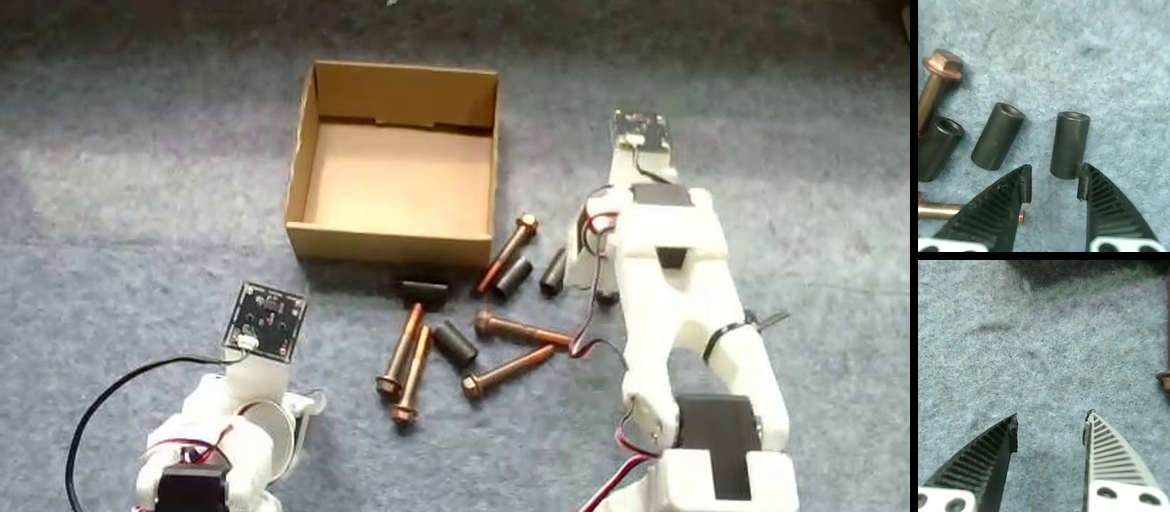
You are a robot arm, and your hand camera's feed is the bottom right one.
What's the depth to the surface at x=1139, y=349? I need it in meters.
0.139 meters.
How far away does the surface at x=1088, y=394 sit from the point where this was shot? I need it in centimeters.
13.9 centimeters.
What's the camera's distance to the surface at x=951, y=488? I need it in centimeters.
7.9 centimeters.
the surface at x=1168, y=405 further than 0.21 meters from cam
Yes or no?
No.
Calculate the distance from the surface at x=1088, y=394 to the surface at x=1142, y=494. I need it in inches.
2.8 inches.
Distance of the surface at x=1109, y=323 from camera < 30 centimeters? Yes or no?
Yes.
